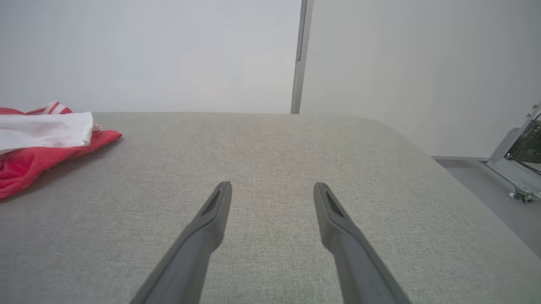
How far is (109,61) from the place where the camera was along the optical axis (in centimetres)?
59.1

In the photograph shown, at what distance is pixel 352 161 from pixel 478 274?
190 millimetres

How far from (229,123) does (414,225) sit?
33.9cm

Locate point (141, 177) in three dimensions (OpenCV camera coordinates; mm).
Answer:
(-164, 13, 260)

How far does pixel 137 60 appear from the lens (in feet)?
1.953

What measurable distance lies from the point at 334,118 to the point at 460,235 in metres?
0.325

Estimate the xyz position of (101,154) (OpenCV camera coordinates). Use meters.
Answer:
(-0.244, -0.019, 0.293)

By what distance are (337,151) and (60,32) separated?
800 millimetres

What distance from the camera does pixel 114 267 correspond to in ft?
0.585

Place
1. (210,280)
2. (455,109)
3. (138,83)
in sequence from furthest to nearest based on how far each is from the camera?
(455,109) → (138,83) → (210,280)

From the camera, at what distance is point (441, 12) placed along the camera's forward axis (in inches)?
23.61

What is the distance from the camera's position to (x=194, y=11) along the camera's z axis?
536 millimetres

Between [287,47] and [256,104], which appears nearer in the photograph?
[287,47]

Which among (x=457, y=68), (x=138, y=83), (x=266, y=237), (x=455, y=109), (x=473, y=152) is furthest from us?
(x=473, y=152)

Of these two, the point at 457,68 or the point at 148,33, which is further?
the point at 457,68

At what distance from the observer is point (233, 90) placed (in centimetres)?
66.1

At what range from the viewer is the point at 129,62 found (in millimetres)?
597

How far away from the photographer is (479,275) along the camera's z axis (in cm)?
19.5

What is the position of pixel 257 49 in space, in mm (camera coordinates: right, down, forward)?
(-40, -341, 596)

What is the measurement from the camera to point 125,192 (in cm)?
24.0

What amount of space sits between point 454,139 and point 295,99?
72.5 centimetres

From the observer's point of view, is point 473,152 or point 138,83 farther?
point 473,152

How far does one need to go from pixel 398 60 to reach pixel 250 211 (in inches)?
29.63
